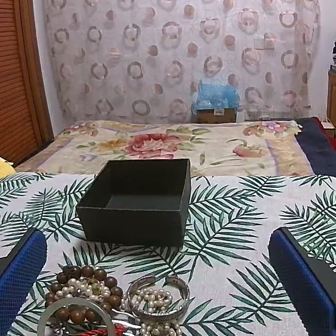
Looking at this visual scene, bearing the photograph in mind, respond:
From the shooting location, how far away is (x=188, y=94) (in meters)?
2.184

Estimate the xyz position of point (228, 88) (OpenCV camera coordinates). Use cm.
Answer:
(48.6, -62.6, 207.3)

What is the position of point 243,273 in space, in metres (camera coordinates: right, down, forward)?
(0.082, 0.114, 0.273)

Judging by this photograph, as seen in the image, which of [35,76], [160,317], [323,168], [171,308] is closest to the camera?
[160,317]

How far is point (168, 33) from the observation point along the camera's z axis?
1981 millimetres

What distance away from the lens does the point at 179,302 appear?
0.825 feet

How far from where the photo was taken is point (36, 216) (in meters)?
0.397

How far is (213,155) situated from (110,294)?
1.006 m

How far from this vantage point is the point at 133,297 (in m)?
0.259

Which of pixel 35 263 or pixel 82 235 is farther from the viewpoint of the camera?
pixel 82 235

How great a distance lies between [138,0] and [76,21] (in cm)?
56.0

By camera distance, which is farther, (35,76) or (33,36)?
(33,36)

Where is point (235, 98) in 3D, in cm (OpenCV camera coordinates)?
(52.7, -54.0, 204.9)

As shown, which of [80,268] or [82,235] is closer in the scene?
[80,268]

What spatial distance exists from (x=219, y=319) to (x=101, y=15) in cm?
229.4

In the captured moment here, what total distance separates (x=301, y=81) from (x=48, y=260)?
2.210 meters

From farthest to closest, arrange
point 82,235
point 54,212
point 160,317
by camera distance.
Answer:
point 54,212 → point 82,235 → point 160,317

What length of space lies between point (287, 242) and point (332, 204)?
0.322 m

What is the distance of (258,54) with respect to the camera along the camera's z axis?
6.396 feet

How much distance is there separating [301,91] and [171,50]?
43.85 inches

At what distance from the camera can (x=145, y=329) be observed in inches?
8.52

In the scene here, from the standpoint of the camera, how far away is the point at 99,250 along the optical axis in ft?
1.066

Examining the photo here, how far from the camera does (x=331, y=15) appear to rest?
1.677 meters
